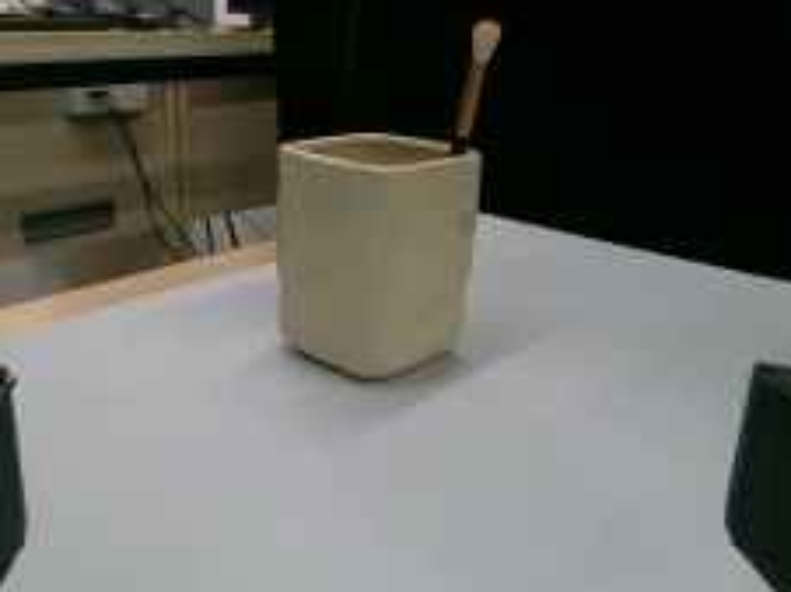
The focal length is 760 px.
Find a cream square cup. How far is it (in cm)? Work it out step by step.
Location: (379, 253)
Edges: (278, 255), (470, 255)
Apparent size = 470 − 278 = 192 px
Physical size ≈ 9.6 cm
Distance from the camera = focal length × physical size ÷ apparent size = 760 × 9.6 ÷ 192 = 38.0 cm
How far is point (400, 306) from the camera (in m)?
0.361
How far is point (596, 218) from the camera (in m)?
1.046
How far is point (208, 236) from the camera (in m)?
1.832
